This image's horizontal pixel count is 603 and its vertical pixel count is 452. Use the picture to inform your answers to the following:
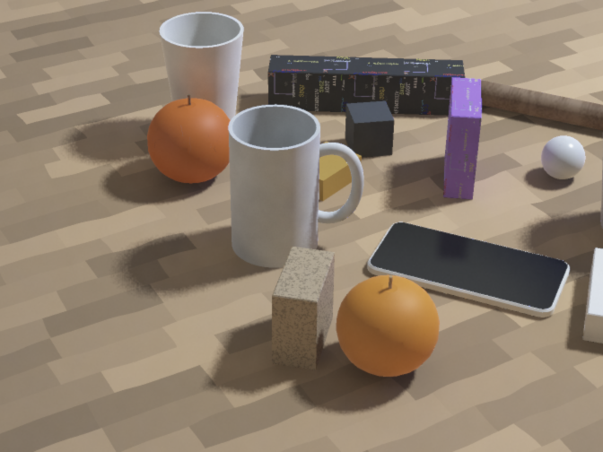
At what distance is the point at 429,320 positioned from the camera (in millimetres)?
838

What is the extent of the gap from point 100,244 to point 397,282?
28.5 cm

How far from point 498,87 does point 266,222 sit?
1.166 feet

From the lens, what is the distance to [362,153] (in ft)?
3.679

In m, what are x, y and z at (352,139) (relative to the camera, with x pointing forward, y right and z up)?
(1.117, 0.048, 0.082)

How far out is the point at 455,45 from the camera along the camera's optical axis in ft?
4.355

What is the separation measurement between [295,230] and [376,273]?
75mm

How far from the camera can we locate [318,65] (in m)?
1.185

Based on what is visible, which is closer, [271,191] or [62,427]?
[62,427]

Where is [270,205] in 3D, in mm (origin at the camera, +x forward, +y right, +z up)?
(943, -25, 16)

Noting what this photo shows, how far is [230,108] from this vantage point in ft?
3.701

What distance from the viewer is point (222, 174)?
1097mm

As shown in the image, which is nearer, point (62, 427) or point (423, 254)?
point (62, 427)

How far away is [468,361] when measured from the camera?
2.895 feet

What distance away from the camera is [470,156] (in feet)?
3.412

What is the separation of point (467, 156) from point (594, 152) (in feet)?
0.544

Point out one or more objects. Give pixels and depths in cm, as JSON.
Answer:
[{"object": "cup", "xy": [204, 64], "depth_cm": 108.0}, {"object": "phone", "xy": [471, 269], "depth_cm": 96.4}, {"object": "block", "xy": [370, 128], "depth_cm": 110.7}]
